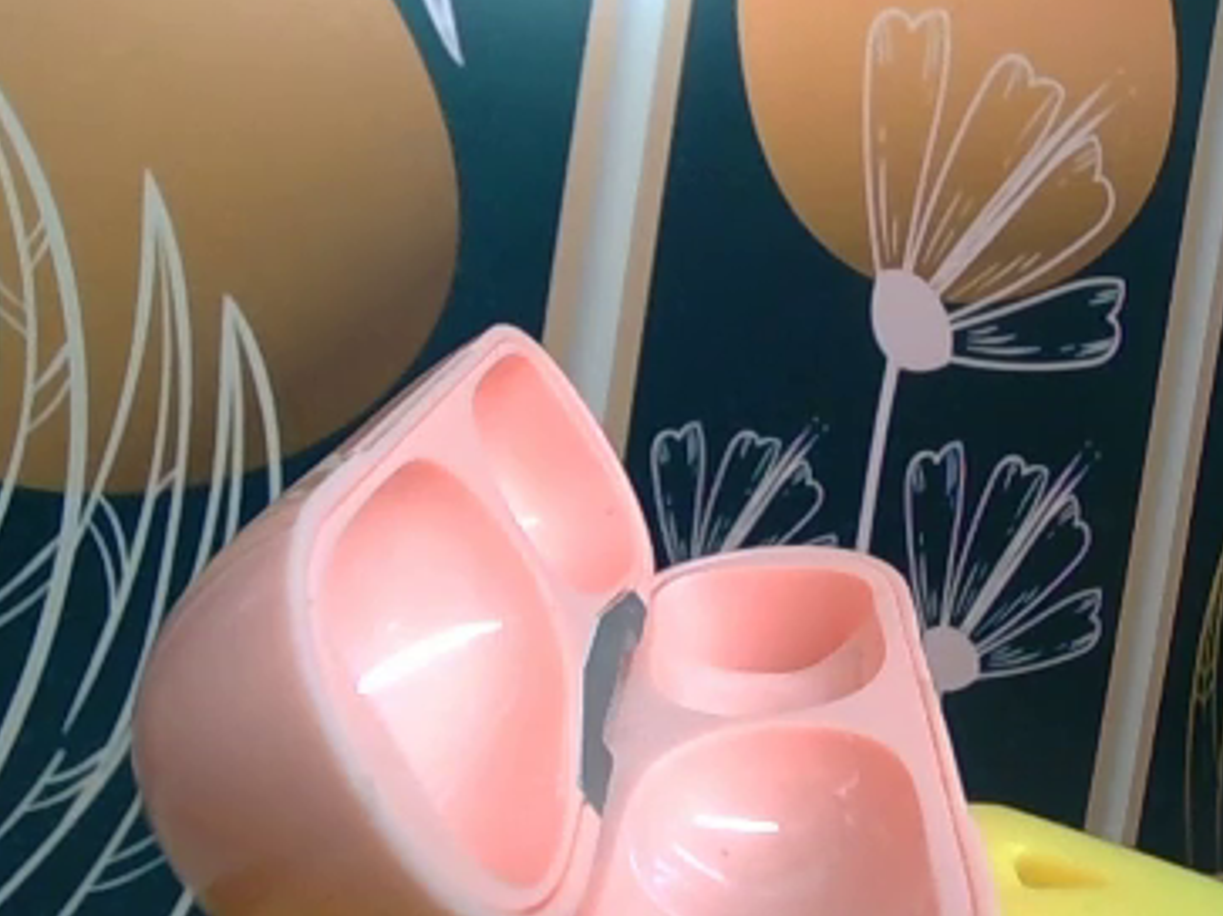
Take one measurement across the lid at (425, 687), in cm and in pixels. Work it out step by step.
True size ≈ 2.4 cm
Opposite edges: (270, 507), (584, 872)
Size in pixels = √((584 − 270)² + (872 − 507)²) = 481 px
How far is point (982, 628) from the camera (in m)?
0.674
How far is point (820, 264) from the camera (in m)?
0.601
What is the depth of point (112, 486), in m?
0.462
